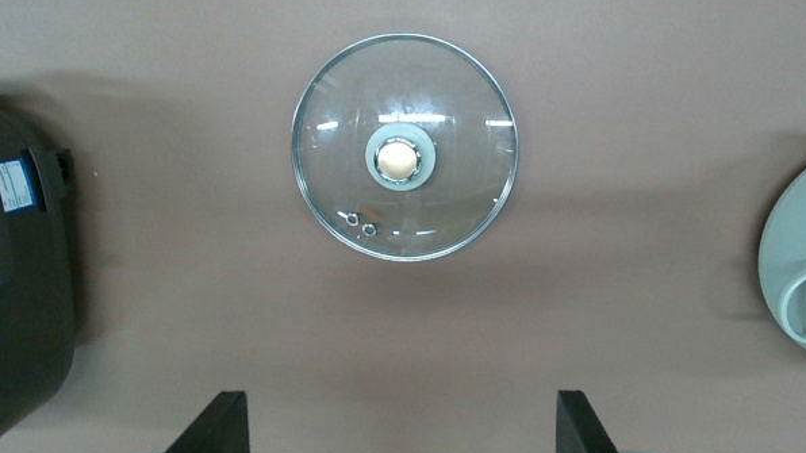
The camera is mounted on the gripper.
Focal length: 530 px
Question: How far must the end effector move forward until its tips are level with the lid at (x=403, y=131)? Report lengths in meters.
Answer: 0.37 m

Question: which direction should the robot hand go, and how much, to face the lid at (x=403, y=131) straight on
Report lengths in meters.
Answer: left by 0.02 m and up by 0.10 m

